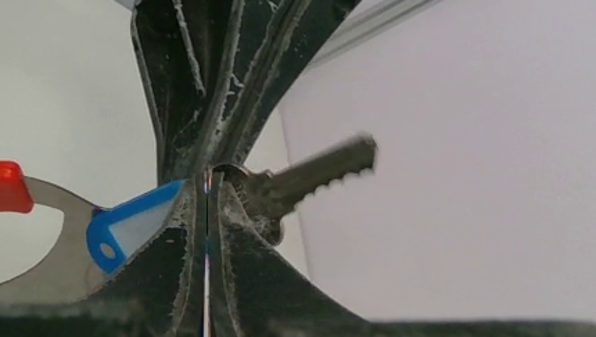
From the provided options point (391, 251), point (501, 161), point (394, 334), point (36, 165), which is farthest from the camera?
point (391, 251)

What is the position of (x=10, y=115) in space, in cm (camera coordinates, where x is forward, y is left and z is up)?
(54.3, 27.8, 5.0)

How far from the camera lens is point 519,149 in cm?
80.7

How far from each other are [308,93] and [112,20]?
391 mm

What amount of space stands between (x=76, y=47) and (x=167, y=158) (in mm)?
550

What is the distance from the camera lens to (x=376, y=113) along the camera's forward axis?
941 millimetres

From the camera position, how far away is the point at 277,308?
0.075 metres

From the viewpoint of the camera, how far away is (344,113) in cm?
97.5

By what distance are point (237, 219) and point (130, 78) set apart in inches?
25.72

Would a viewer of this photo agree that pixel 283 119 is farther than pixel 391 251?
Yes

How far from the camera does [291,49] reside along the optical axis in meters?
0.174

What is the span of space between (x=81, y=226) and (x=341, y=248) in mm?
761

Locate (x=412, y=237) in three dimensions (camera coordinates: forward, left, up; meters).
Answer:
(0.855, -0.151, -0.093)

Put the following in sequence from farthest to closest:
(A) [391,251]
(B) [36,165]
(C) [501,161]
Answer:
(A) [391,251] > (C) [501,161] > (B) [36,165]

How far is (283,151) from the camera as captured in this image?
99.6 cm

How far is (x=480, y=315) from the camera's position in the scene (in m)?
0.779

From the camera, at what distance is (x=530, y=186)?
786 mm

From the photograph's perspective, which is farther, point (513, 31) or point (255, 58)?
point (513, 31)

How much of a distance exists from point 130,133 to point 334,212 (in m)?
0.369

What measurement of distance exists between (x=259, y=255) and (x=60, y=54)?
61.0cm

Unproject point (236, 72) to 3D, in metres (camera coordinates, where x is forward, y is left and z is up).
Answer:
(0.165, 0.018, 0.027)

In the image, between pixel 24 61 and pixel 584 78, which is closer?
pixel 24 61

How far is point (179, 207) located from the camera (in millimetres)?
120
